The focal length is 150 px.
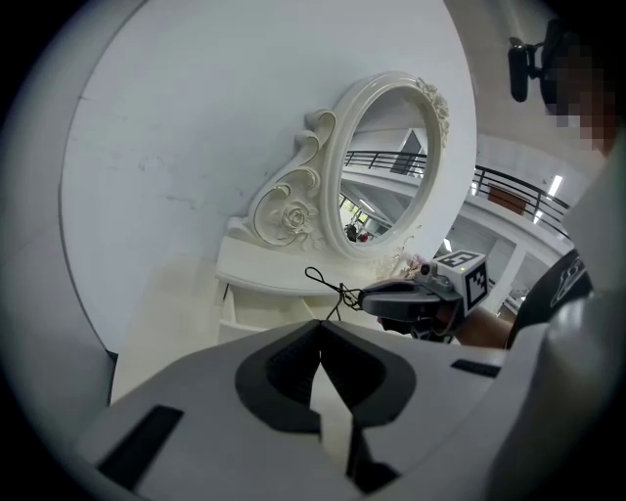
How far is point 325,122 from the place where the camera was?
24.0 cm

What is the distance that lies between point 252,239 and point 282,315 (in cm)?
17.6

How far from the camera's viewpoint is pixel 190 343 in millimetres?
151

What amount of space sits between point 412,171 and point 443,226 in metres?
4.279

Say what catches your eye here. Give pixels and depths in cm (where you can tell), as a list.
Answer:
- cord [322,283]
- drawer [257,311]: 26.6 cm

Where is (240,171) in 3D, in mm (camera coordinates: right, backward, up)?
(-153, -263, 161)

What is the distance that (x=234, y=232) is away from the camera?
28.2 cm

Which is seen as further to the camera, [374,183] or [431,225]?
[374,183]

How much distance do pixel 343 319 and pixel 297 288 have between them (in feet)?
0.756

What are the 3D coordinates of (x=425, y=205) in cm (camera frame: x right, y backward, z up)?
(47.5, -52.9, 18.9)

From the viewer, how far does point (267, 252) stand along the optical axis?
0.322 meters

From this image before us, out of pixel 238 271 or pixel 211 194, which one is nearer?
pixel 238 271

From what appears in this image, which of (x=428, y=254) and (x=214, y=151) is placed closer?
(x=214, y=151)

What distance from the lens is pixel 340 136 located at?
0.855 feet

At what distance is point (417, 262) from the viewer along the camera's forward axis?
0.639 meters

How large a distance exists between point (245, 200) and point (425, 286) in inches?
14.60

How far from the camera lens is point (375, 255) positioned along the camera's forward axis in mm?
533

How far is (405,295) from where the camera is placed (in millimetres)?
177
